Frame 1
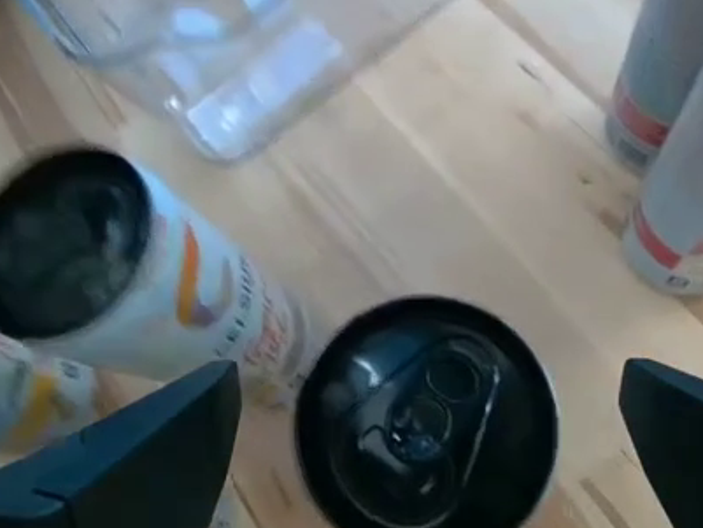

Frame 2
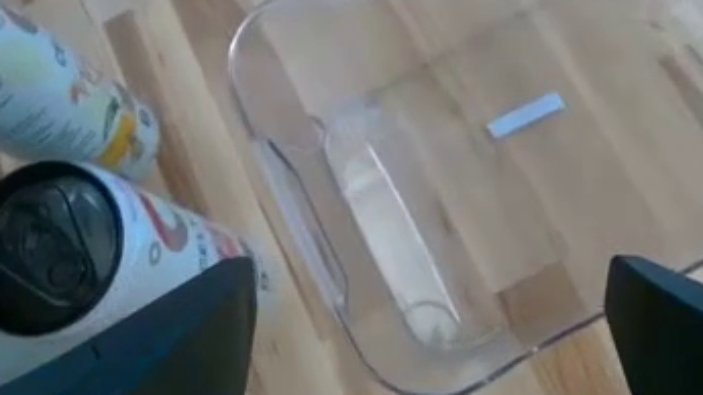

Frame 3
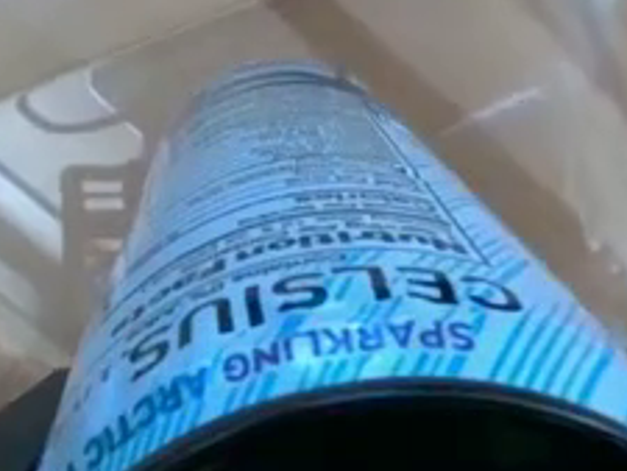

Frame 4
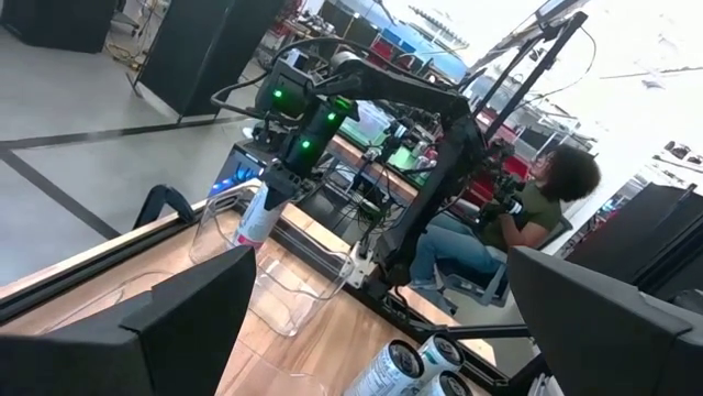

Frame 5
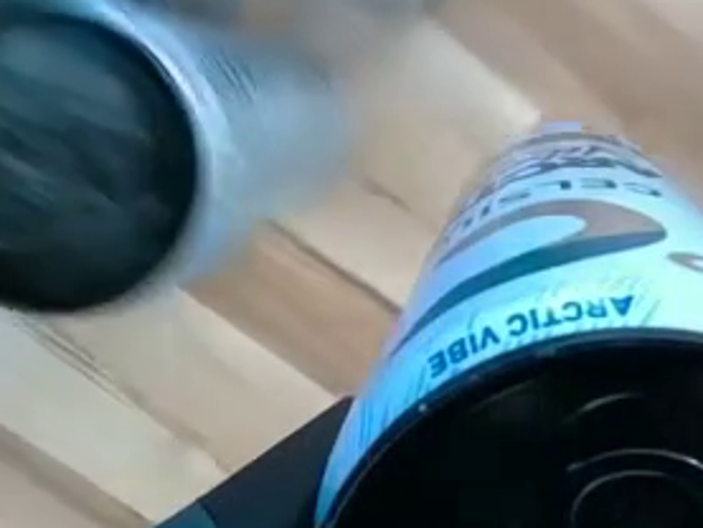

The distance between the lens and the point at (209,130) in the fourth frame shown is 3054 mm.
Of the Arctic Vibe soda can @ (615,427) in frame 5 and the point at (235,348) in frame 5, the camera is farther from the point at (235,348) in frame 5.
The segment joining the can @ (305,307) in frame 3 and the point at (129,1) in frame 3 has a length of 176 mm.
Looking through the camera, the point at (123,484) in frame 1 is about 68 mm away.
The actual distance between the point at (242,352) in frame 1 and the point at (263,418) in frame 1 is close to 88 mm.
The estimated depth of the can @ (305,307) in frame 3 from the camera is 68 mm.
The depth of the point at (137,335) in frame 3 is 74 mm.
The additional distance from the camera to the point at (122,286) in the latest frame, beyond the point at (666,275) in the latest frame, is 85 mm.
